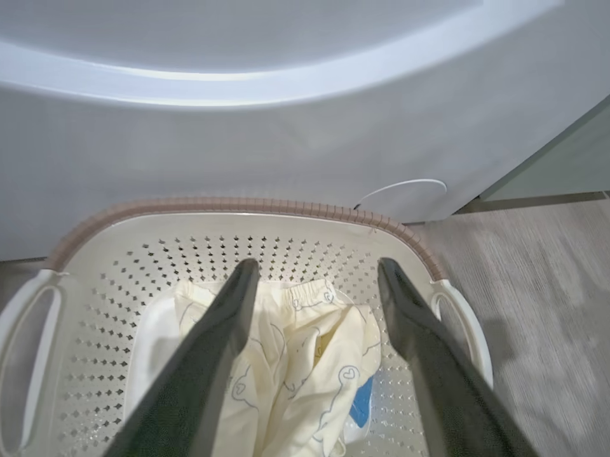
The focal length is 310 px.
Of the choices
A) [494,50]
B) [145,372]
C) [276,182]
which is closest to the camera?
[494,50]

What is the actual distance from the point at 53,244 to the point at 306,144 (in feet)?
0.907

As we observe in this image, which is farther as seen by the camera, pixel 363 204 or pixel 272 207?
pixel 363 204

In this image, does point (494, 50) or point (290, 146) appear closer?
point (494, 50)

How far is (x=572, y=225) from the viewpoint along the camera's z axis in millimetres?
502

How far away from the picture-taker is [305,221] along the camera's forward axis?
26.2 centimetres

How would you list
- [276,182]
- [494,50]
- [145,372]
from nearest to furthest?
[494,50] < [276,182] < [145,372]

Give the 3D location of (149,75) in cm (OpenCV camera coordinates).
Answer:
(-8.2, -8.0, 16.2)

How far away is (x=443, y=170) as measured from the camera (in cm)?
28.5

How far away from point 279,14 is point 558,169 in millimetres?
347

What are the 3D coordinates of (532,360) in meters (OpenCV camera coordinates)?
(0.294, 0.171, 0.382)

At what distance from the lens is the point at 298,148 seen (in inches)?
8.55

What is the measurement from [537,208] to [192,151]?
555 mm

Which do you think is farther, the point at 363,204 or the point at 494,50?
the point at 363,204

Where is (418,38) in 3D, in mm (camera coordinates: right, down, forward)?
(60, -102, 159)

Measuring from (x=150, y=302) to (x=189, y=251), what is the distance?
83 mm

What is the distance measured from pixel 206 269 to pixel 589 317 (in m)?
0.537

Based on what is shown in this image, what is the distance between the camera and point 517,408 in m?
0.353

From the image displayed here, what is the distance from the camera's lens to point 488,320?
395 millimetres

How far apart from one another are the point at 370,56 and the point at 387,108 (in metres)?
0.036

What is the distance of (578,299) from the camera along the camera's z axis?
1.429 feet

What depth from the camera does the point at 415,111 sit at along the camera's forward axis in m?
0.199

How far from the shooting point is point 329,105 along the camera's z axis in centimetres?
18.3
